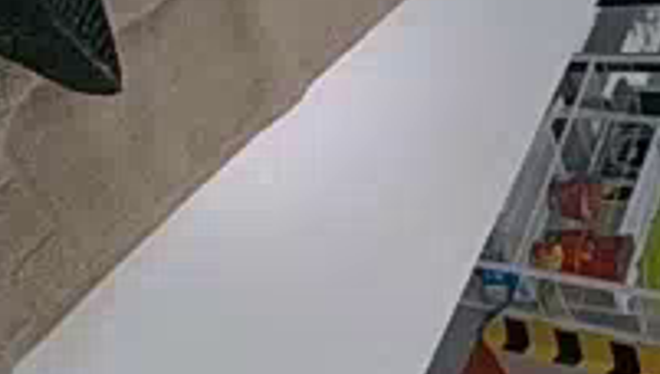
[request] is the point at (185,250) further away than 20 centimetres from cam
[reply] yes
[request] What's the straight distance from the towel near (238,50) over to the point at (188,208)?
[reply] roughly 8.5 centimetres
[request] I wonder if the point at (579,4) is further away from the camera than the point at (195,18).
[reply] yes
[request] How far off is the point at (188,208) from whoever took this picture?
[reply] Approximately 38.2 centimetres.
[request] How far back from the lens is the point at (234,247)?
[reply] 40.8 centimetres from the camera.
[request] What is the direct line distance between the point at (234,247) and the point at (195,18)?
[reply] approx 12.5 centimetres
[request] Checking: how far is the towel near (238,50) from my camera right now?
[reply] Looks like 38.3 centimetres.
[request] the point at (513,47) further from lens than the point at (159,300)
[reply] yes
